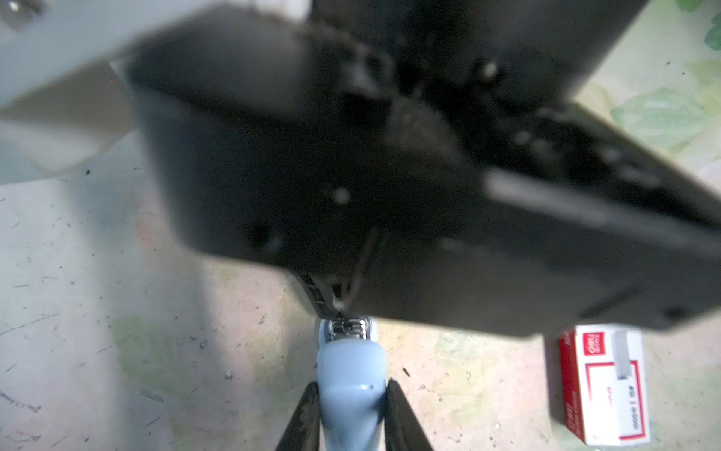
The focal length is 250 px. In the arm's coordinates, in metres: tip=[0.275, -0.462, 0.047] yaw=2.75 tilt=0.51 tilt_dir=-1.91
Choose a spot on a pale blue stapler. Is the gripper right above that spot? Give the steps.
Pale blue stapler: at (352, 363)
Spot straight below the gripper: (348, 393)
Offset right in the picture ≈ 0.002 m
Offset up in the picture ≈ 0.013 m
Picture right, in the arm's axes = (cos(yaw), sin(yaw)) = (cos(2.75), sin(2.75)) = (-0.924, 0.382)
Picture up, in the arm's axes = (-sin(yaw), cos(yaw)) = (-0.382, -0.924)
Move = offset right × picture right + offset up × picture up = 0.002 × (-0.924, 0.382) + 0.013 × (-0.382, -0.924) = (-0.007, -0.011) m
Target = tip + move = (0.275, -0.462) + (-0.007, -0.011) = (0.268, -0.473) m
Distance to move = √((-0.007)² + (-0.011)²) = 0.013 m
Lined up (within 0.02 m)? 0.013 < 0.02, so yes
